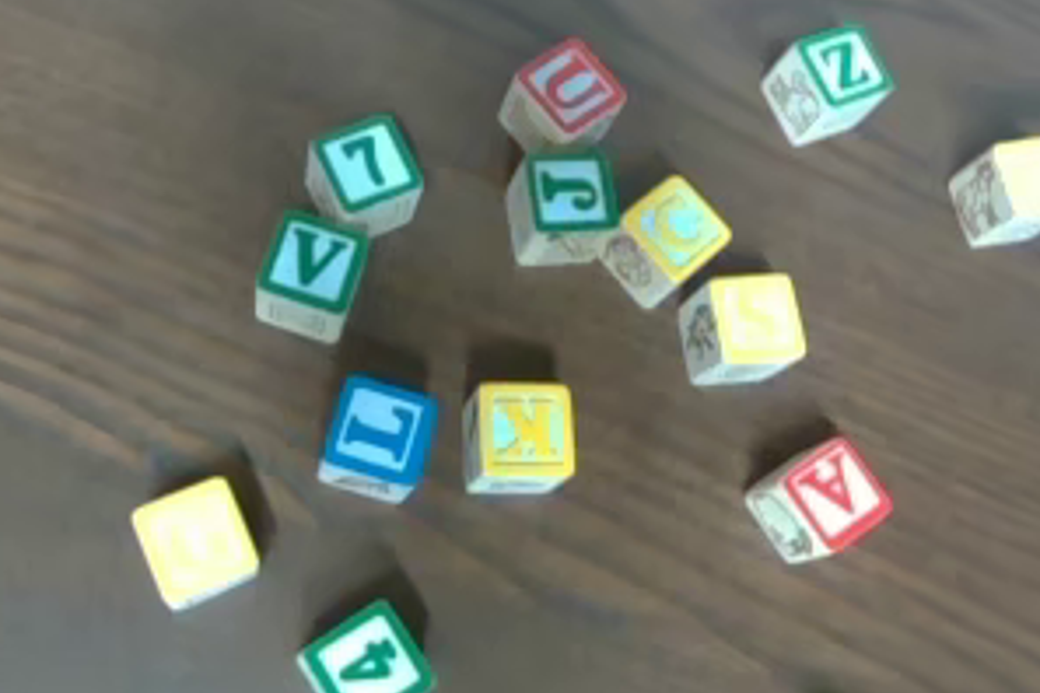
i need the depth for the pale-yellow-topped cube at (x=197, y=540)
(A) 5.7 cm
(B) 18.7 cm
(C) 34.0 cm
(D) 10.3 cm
C
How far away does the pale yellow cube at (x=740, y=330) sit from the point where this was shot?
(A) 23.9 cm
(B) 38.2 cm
B
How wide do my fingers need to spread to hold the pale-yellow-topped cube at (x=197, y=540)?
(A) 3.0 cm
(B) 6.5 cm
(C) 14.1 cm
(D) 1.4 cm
A
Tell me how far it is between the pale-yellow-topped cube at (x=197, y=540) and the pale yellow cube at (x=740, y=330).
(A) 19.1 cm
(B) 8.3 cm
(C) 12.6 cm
A
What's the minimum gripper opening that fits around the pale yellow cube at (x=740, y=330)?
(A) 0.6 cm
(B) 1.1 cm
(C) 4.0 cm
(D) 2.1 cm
C
